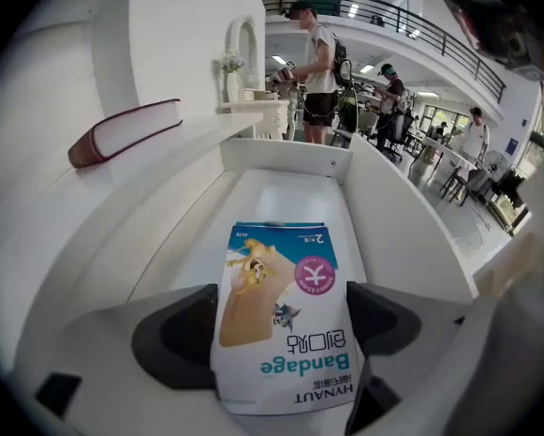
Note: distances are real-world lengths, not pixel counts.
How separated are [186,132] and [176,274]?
17.0 cm

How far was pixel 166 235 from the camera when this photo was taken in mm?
184

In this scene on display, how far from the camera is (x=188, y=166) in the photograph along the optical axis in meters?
0.213

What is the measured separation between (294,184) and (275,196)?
53 mm

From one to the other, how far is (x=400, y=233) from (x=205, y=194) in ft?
0.977

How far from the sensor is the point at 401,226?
0.330 ft

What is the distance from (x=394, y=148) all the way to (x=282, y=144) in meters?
3.529

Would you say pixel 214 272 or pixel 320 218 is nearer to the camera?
pixel 214 272

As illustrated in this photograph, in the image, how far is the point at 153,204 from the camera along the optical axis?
6.20 inches

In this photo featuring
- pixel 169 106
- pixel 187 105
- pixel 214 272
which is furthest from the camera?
pixel 187 105

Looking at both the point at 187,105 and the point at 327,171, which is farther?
the point at 187,105

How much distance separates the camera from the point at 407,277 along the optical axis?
8.1 centimetres

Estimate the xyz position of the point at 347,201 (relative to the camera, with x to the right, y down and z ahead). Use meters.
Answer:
(0.145, -0.032, 0.247)

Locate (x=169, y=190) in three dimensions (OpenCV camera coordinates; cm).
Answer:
(-15.0, -3.9, 18.3)

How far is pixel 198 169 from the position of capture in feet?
0.789

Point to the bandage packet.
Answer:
(279,287)

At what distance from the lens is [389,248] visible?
113mm

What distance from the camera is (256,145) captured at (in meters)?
0.280

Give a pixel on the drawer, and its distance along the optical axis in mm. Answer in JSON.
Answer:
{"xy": [286, 161], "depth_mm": 286}
